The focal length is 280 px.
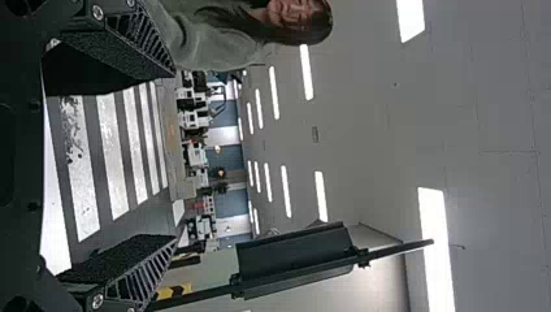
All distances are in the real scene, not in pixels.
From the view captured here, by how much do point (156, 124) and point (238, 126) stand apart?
6304 millimetres

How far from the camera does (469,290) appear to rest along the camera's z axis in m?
1.891

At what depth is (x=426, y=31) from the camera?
200.5 centimetres

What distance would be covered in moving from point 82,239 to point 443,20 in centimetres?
311.9

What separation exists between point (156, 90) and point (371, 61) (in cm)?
500.2

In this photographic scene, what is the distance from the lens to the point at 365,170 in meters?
3.109

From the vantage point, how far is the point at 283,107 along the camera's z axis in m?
6.323

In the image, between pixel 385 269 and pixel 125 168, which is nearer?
pixel 385 269

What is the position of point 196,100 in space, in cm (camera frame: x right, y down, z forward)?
(-285.8, -186.2, 970.9)

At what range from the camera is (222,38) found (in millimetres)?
913

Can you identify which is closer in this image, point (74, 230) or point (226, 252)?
point (74, 230)

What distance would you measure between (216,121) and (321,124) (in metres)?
8.387

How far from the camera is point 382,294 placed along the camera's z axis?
2.508m

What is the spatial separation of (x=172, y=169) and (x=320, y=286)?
510.4 centimetres

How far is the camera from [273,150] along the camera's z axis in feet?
25.850

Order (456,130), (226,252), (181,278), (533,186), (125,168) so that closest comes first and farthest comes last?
(533,186), (456,130), (181,278), (226,252), (125,168)

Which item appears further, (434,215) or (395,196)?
(395,196)

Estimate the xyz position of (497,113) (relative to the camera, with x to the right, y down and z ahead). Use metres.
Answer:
(1.214, -0.230, 1.564)

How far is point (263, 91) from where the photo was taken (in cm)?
814.6

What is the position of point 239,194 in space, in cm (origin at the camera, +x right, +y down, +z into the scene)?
(-168.2, 165.8, 1184.2)

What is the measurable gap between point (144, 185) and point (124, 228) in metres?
1.178

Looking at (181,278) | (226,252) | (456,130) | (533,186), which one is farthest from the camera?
(226,252)

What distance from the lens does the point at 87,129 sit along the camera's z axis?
2.569 m
